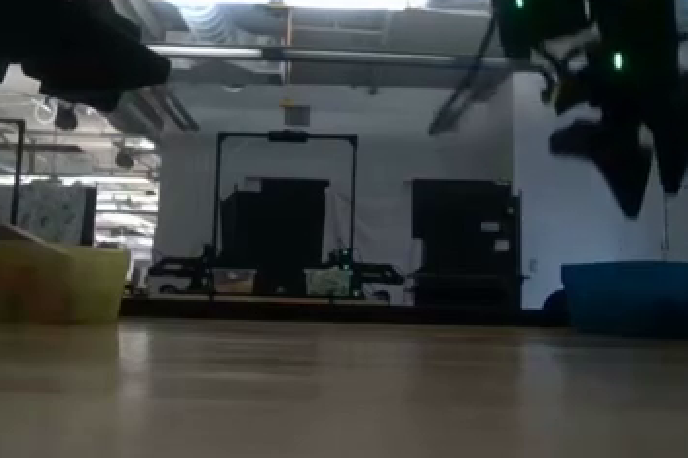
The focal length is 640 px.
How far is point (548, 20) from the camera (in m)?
0.497
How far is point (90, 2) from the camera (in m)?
0.313
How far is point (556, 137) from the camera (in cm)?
49.4
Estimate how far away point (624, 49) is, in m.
0.489
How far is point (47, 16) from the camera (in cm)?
25.9
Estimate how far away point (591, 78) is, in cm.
52.4
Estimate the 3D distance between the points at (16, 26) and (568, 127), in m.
0.384
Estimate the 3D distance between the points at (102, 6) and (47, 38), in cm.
7.3
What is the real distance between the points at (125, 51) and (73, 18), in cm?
4.0
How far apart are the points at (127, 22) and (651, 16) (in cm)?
37.2
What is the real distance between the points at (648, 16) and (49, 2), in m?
0.414
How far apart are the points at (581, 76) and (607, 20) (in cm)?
5.6
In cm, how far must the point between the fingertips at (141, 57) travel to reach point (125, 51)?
2.7
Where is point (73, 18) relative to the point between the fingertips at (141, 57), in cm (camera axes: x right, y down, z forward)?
-2.2, -1.1, -1.7
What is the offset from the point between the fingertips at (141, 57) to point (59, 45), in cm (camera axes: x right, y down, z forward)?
-2.8, 0.0, -1.7
